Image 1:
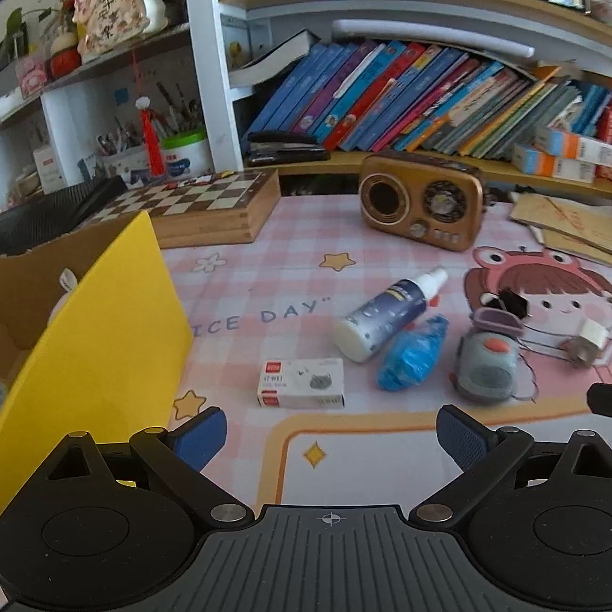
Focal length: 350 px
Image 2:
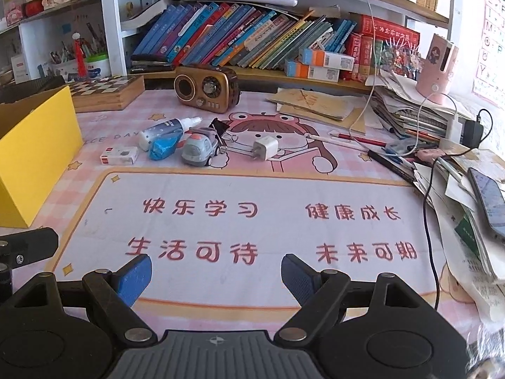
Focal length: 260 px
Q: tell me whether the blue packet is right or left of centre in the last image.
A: left
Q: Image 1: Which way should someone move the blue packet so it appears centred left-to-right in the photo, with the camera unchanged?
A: left
